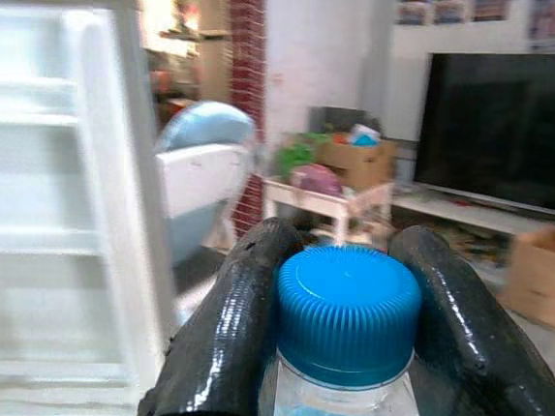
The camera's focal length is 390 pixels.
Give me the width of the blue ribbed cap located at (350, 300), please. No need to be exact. Around 25 mm.
